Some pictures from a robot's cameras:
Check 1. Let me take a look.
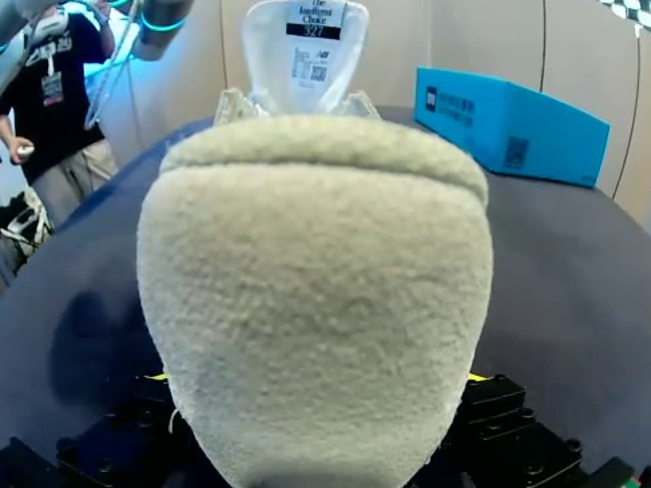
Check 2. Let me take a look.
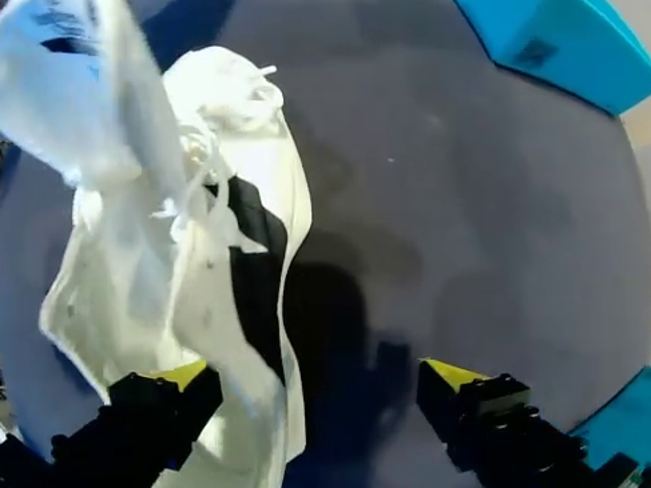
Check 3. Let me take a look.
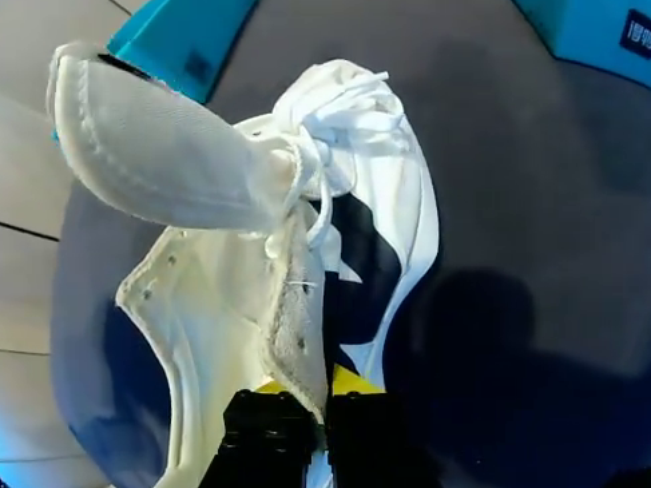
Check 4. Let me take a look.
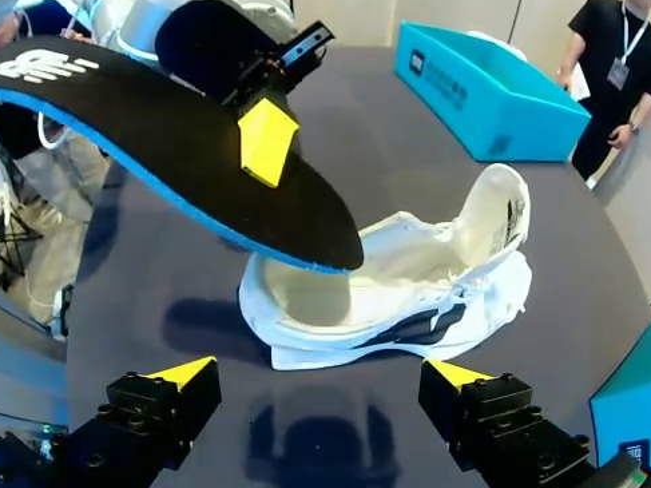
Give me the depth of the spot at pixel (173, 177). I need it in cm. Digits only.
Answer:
8.1
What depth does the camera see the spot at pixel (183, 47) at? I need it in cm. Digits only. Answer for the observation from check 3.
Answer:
25.8
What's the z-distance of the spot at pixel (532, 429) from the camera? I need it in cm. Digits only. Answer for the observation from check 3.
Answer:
11.6
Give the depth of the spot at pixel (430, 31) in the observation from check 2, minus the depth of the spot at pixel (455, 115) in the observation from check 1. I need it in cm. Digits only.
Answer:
-21.8
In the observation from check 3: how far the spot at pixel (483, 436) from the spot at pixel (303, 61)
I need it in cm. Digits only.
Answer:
37.5
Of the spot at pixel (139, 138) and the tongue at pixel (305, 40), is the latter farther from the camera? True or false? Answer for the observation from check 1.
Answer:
false
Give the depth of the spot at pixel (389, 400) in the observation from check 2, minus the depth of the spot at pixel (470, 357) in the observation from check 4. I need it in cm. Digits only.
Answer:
-7.5
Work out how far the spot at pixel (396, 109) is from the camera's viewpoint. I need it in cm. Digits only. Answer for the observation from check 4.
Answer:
48.5
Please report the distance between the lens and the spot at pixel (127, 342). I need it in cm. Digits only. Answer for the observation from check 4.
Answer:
24.3
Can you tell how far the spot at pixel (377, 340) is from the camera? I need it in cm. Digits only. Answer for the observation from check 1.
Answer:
4.4
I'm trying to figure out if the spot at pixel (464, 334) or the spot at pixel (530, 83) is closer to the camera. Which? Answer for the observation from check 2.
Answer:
spot at pixel (464, 334)
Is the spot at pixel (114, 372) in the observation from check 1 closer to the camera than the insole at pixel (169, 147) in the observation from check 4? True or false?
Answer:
false
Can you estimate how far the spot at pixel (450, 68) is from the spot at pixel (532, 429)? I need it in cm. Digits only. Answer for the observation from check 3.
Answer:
29.0
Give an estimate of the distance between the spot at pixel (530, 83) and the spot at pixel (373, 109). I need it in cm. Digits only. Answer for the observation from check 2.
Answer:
21.4
